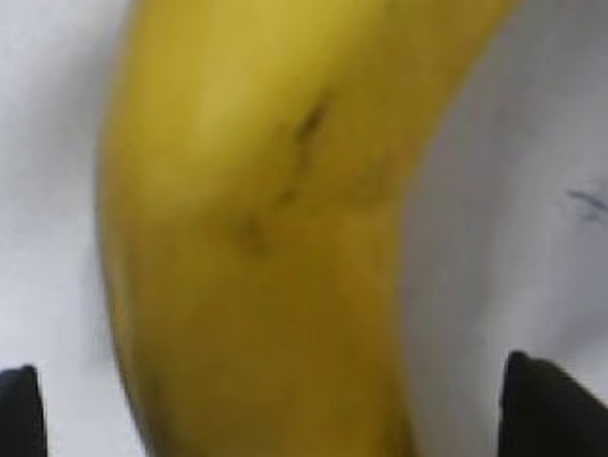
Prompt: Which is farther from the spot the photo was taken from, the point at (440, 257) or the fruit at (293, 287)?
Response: the point at (440, 257)

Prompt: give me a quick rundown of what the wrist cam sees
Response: A yellow banana with some dark marks fills the middle of a blurry close-up, lying on a whitish surface. Two black gripper fingertips show at the lower left and lower right edges. There's also a small dark mark on the surface at the right.

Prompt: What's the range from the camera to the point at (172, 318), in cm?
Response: approximately 9.5 cm

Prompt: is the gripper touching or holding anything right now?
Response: no, doesn't look like it

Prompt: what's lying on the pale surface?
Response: a banana

